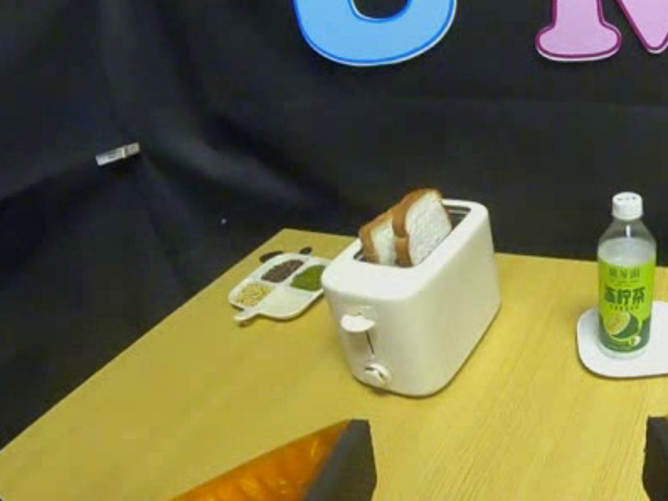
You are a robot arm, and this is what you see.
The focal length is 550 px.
The green-labelled bottle at (623, 278) sits 48.9 centimeters from the camera.
The small tray at (278, 284) sits 91.2 centimeters from the camera.
The white toaster at (413, 318) sits 53.4 centimeters from the camera.
The wooden table at (517, 431) sits 50.4 centimeters from the camera.
The spot at pixel (429, 332) sits 55.2 centimeters from the camera.
The spot at pixel (623, 384) sits 51.2 centimeters from the camera.
From the viewpoint, the spot at pixel (576, 49) is farther than the spot at pixel (641, 259) by approximately 13.7 centimeters.
The distance from the camera to the spot at pixel (567, 7) comes out to 58.7 centimeters.
